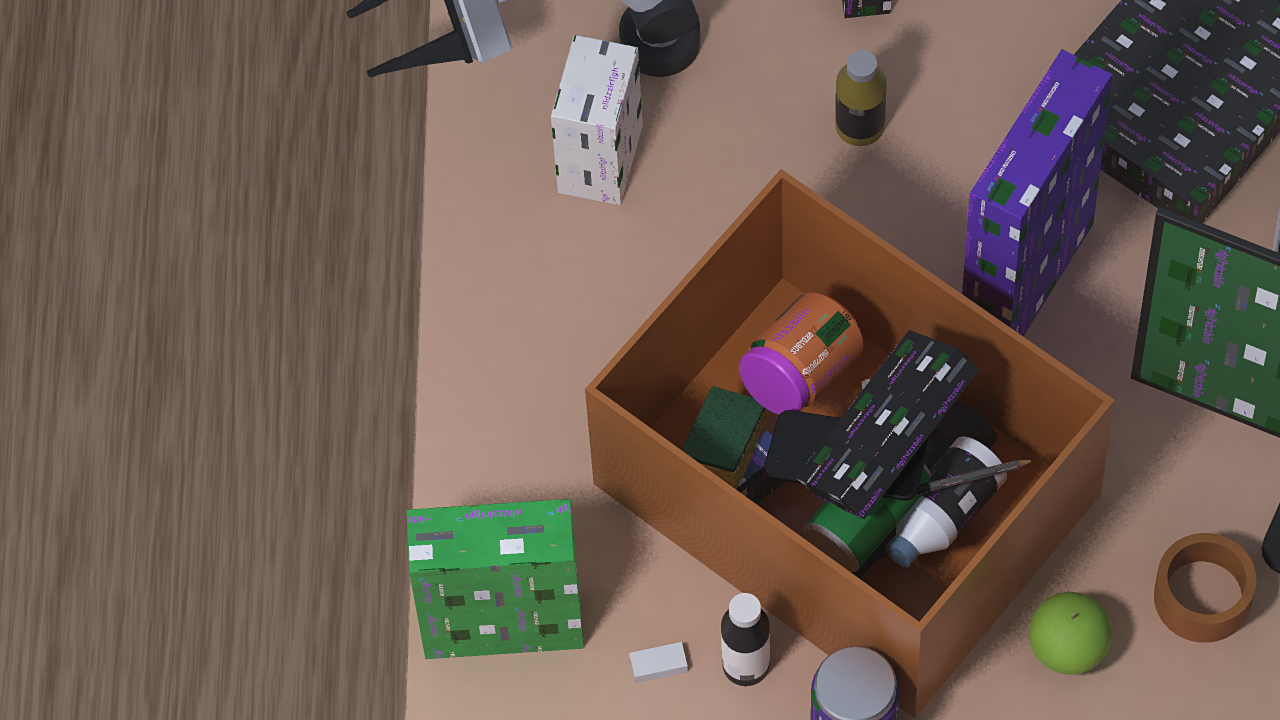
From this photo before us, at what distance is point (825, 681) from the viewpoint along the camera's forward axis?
14.438 ft

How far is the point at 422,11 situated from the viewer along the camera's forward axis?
574.9 centimetres

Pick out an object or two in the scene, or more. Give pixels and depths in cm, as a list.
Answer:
- jar [801, 353]: 449.7 cm
- pencil [971, 476]: 448.3 cm

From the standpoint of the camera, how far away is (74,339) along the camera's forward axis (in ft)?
18.27

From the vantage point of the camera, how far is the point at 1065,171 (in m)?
4.48

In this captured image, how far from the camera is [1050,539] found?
4.54m

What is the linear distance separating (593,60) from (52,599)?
1151 mm

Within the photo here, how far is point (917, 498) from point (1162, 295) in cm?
31.6

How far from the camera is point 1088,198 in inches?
183.17

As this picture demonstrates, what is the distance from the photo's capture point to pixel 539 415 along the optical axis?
15.317 ft

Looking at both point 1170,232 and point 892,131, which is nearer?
point 1170,232

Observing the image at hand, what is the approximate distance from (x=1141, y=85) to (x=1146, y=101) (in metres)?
0.02

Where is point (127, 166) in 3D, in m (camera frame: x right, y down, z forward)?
(-0.620, -0.234, 5.667)

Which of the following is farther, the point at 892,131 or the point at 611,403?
the point at 892,131

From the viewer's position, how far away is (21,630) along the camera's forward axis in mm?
5408

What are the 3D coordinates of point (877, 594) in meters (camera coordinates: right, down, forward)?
(0.220, 0.217, 4.337)

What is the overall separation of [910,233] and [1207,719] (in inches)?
23.44

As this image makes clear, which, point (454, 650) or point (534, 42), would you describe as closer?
point (454, 650)
